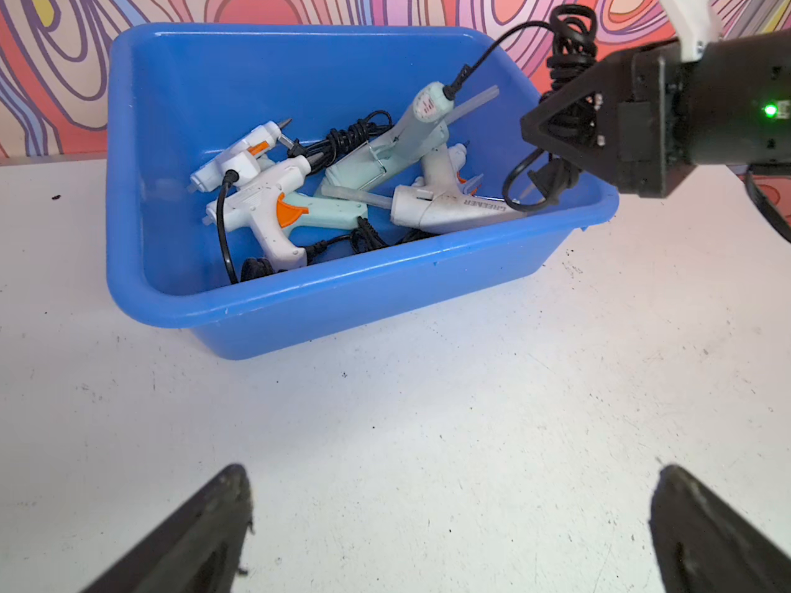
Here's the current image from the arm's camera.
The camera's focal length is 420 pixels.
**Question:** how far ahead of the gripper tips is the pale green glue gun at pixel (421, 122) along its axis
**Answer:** about 37.2 cm

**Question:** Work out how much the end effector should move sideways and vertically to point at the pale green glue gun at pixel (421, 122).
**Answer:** 2.8 cm left / 0.7 cm up

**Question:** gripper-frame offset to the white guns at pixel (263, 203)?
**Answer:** 17.2 cm left / 4.8 cm down / 30.3 cm forward

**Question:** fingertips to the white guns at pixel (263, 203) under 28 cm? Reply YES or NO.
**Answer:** NO

